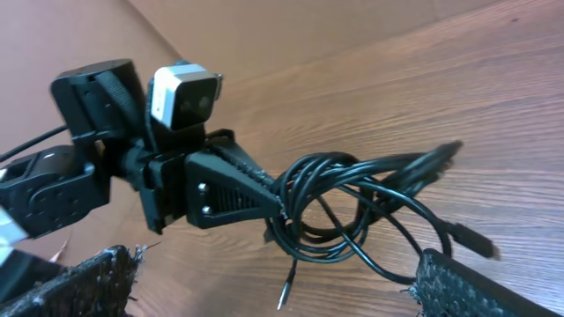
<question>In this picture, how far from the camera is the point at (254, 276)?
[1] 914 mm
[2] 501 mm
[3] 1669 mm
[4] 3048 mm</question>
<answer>2</answer>
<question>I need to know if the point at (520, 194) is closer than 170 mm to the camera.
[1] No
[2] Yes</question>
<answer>1</answer>
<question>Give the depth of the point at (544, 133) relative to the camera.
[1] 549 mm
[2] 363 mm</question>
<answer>2</answer>
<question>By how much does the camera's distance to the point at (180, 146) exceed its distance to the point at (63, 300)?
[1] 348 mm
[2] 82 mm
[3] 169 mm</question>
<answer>3</answer>
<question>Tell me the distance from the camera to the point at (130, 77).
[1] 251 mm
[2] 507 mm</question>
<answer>1</answer>
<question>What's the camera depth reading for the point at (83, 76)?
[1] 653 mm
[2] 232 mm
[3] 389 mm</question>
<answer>2</answer>
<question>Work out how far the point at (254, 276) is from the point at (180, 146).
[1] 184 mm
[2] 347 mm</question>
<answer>2</answer>
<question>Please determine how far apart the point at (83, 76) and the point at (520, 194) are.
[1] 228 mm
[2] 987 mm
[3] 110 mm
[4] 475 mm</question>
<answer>4</answer>
